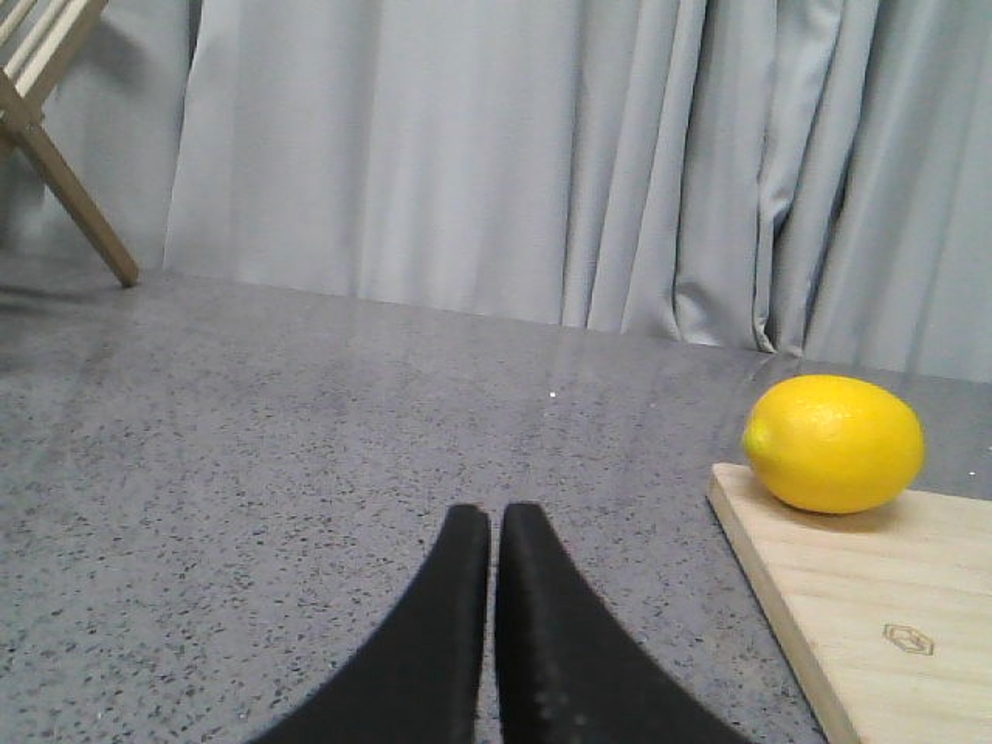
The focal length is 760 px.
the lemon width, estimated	3.1 inches.
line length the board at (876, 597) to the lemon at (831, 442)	2.6 inches.
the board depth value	11.9 inches.
